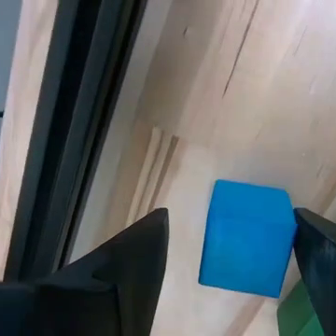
- the blue block seen at [246, 237] offset from gripper (L/R) (centimetres; count right as positive): +0.3
- TCP centering move for the black frame rail seen at [84, 122] (centimetres; positive means right and down): -5.7, -3.3
- gripper advance to level with the black frame rail seen at [84, 122] (centimetres): 1.9
